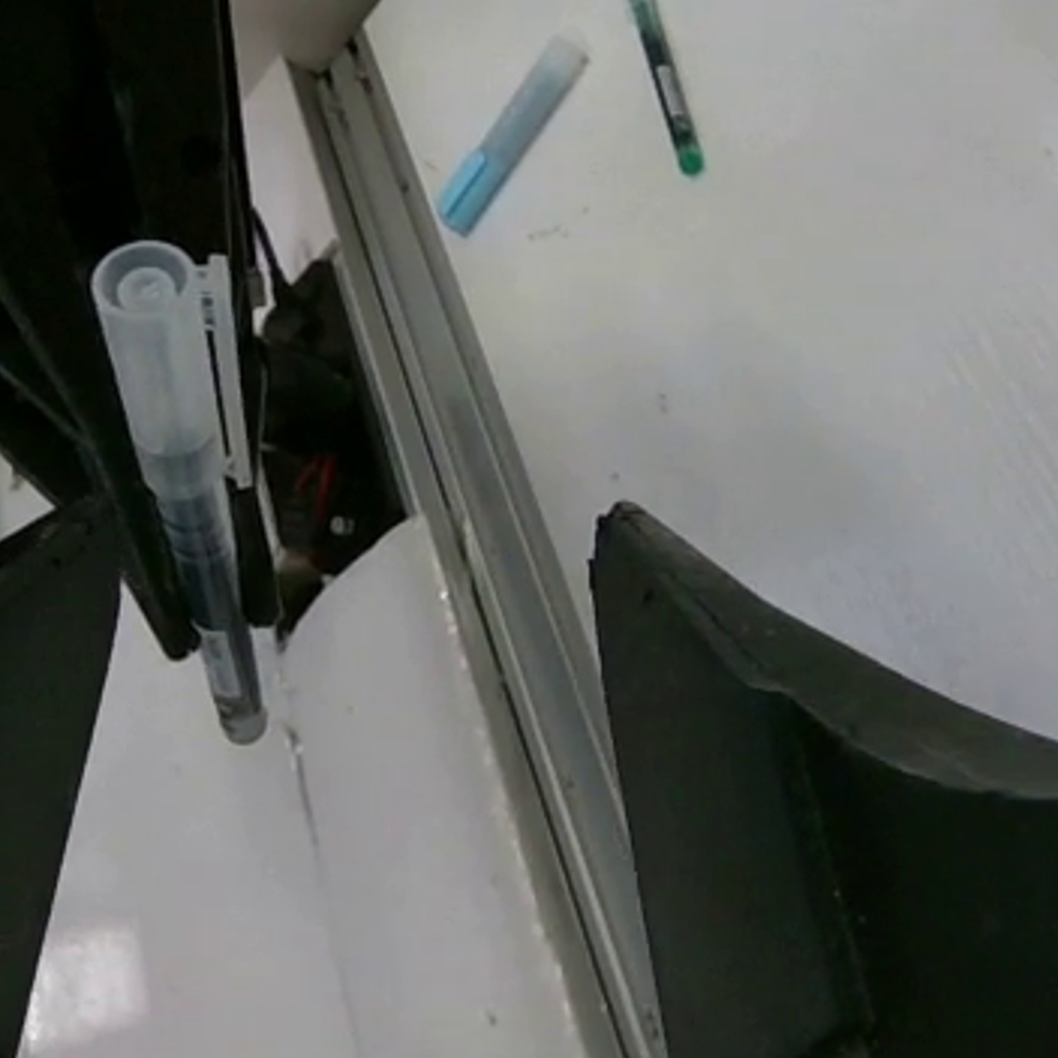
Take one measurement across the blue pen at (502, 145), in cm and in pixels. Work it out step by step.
Physical size: about 11.8 cm
Edges: (448, 223), (576, 41)
Apparent size = sqrt((576 - 448)^2 + (223 - 41)^2) = 223 px
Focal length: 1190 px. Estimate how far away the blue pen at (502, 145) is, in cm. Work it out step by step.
Depth = focal length * physical size / apparent size = 1190 * 11.8 / 223 = 63.0 cm
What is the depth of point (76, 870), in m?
0.825
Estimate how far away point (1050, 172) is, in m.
0.408
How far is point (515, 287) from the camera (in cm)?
61.2
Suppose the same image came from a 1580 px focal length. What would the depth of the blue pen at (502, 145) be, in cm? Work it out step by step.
Depth = focal length * physical size / apparent size = 1580 * 11.8 / 223 = 83.6 cm
